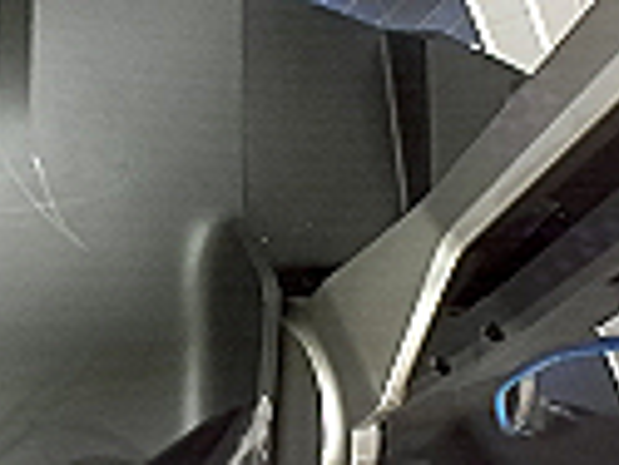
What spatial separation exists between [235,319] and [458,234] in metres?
0.138

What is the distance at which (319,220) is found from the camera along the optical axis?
36.7cm

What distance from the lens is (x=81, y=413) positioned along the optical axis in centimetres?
23.6

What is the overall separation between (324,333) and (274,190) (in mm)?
142

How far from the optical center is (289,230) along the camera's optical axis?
0.350 meters

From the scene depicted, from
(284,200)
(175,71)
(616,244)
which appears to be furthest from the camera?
(284,200)

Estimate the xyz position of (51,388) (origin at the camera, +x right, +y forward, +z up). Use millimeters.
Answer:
(-133, 229, -81)

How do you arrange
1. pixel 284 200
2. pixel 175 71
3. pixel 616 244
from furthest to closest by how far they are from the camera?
1. pixel 284 200
2. pixel 175 71
3. pixel 616 244

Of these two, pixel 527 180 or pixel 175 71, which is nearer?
pixel 527 180

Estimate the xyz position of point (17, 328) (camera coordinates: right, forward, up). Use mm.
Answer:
(-147, 223, -49)

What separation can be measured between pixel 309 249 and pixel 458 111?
0.681 feet

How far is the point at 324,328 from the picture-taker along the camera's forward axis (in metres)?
0.242

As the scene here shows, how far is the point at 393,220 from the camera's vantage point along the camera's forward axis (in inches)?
16.18

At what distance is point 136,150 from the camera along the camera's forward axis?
0.859 ft

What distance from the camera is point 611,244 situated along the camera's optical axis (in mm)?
156

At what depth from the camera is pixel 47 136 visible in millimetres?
237

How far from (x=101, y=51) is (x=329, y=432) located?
0.803 feet

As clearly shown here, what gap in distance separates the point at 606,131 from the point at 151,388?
256 mm

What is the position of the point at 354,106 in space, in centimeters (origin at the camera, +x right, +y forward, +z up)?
(4.1, 40.8, 11.5)

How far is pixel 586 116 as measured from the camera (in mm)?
161

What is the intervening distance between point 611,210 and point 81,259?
24.7cm

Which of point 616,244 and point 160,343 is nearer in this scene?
point 616,244
